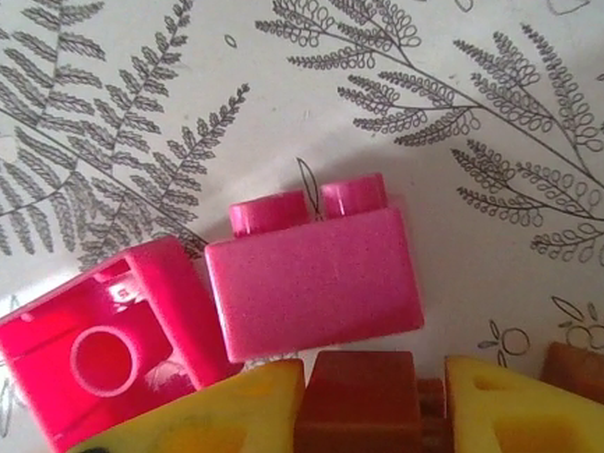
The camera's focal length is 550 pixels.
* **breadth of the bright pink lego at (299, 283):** 31 mm.
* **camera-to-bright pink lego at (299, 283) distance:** 84 mm.
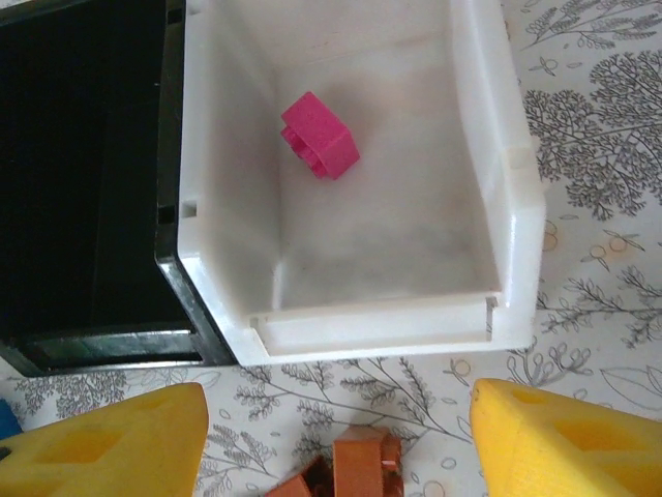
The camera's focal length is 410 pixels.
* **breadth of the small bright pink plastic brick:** 26 mm.
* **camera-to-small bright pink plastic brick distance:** 192 mm.
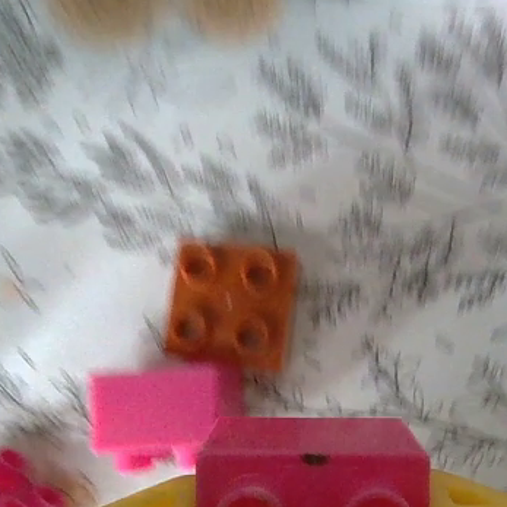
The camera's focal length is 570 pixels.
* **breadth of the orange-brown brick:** 31 mm.
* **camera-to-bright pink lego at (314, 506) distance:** 70 mm.
